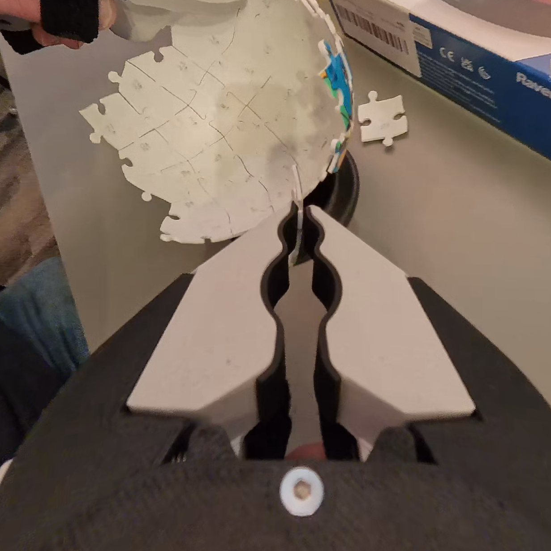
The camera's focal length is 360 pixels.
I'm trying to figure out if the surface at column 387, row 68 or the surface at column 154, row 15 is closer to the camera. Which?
surface at column 154, row 15
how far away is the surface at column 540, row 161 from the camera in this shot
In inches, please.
6.2
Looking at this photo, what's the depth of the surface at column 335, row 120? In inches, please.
6.2
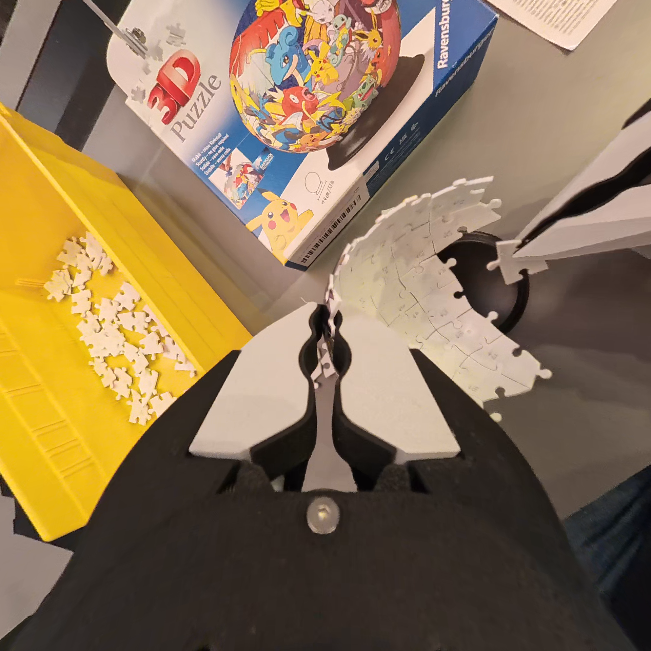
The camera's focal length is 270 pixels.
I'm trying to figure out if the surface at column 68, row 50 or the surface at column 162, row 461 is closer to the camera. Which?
surface at column 162, row 461
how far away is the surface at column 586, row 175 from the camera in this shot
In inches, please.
5.3
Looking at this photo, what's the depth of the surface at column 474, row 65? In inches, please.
7.1
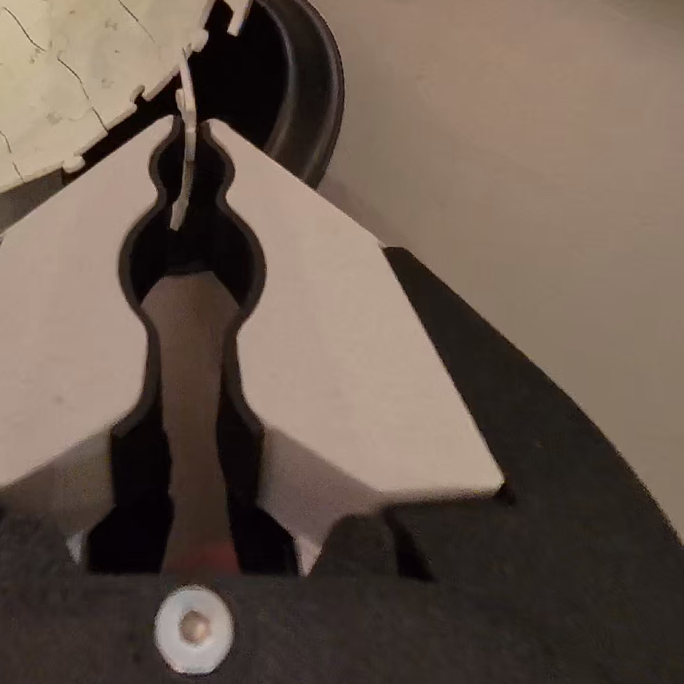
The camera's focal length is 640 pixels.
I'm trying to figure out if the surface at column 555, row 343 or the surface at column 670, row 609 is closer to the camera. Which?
surface at column 670, row 609
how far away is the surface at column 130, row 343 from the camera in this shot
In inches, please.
3.1
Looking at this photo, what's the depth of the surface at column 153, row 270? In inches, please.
4.0
